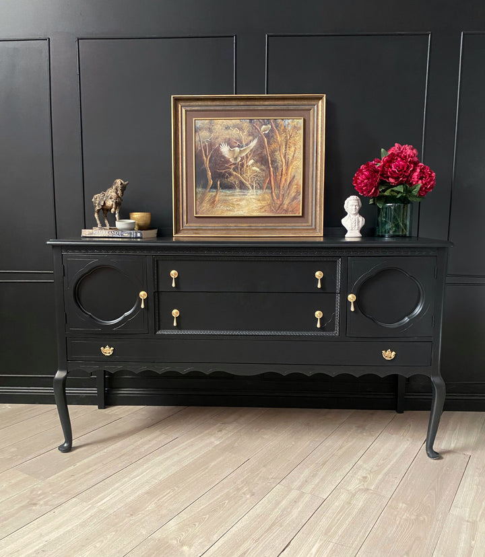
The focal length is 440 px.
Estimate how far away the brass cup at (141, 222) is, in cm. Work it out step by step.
Endpoints: (129, 218), (151, 218)
Actual span ≈ 11.5 cm
Span in pixels = 151 − 129 = 22 px
Distance from the camera = focal length × actual span ÷ span in pixels = 440 × 11.5 ÷ 22 = 230.0 cm
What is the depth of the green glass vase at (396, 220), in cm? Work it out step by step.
Endpoints: (376, 219), (411, 219)
Actual span ≈ 17.3 cm
Span in pixels = 411 − 376 = 35 px
Distance from the camera = focal length × actual span ÷ span in pixels = 440 × 17.3 ÷ 35 = 217.5 cm
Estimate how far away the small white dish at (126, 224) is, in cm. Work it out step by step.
Endpoints: (115, 225), (135, 225)
Actual span ≈ 10.2 cm
Span in pixels = 135 − 115 = 20 px
Distance from the camera = focal length × actual span ÷ span in pixels = 440 × 10.2 ÷ 20 = 224.4 cm
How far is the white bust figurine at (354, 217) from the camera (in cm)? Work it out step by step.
Endpoints: (351, 195), (353, 238)
Actual span ≈ 21.6 cm
Span in pixels = √((353 − 351)² + (238 − 195)²) = 43 px
Distance from the camera = focal length × actual span ÷ span in pixels = 440 × 21.6 ÷ 43 = 221.0 cm
